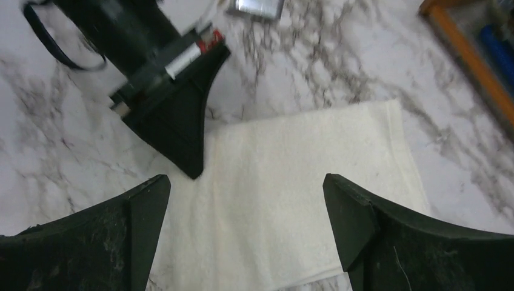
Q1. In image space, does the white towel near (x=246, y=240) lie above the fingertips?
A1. No.

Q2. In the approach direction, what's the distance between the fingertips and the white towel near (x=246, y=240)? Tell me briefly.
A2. Roughly 0.4 inches.

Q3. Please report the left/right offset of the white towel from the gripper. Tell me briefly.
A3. Best guess: 0.2 inches to the left.

